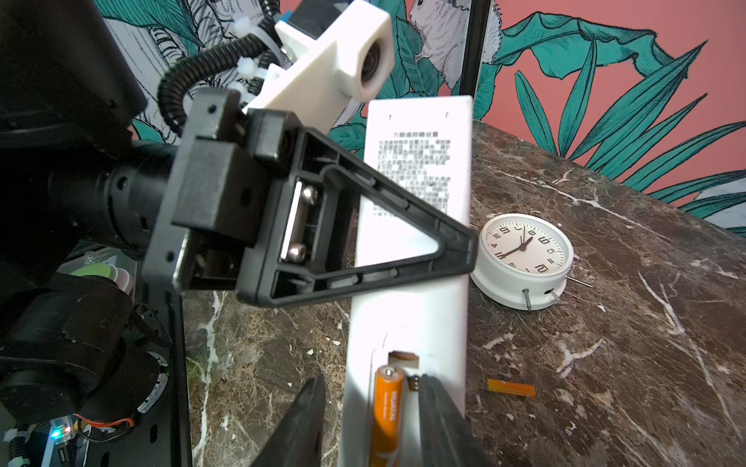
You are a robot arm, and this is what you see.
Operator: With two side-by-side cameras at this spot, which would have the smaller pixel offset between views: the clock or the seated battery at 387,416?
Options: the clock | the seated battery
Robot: the clock
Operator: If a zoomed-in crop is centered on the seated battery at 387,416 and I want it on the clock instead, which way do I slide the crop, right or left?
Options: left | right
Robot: right
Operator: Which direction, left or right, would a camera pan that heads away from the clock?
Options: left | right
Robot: left
